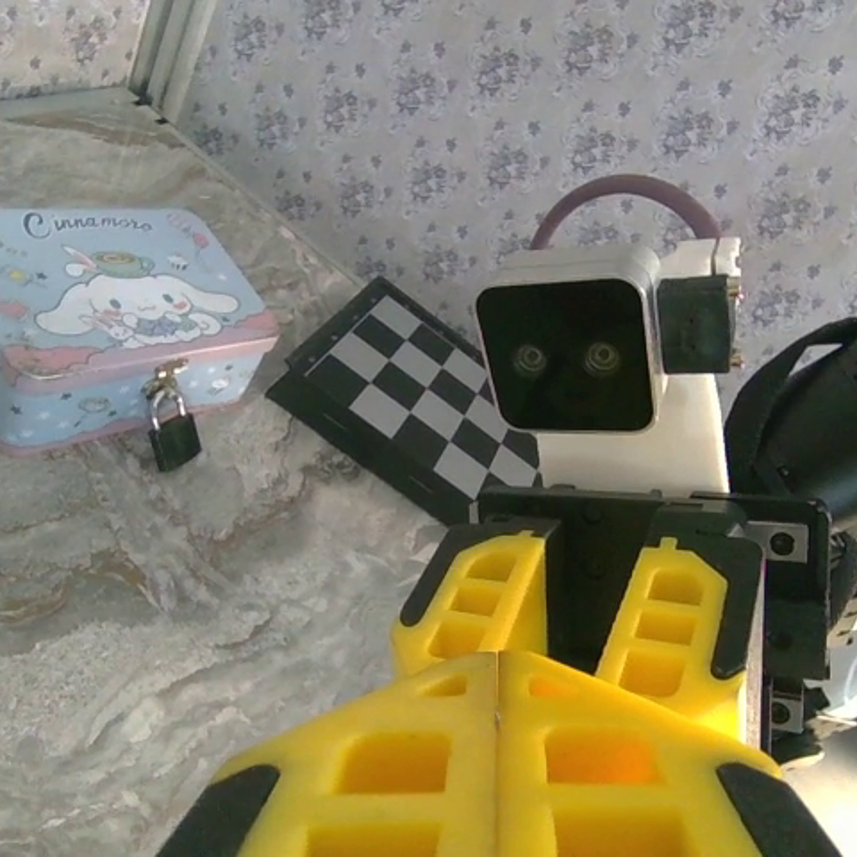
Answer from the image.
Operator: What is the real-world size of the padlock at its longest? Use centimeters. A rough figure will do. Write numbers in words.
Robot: Five centimetres.
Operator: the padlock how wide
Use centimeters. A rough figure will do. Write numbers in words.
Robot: Three centimetres.
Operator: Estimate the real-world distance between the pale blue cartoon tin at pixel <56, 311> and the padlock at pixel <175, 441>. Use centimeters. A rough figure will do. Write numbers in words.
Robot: Ten centimetres.
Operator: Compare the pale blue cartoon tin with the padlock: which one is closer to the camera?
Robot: The pale blue cartoon tin.
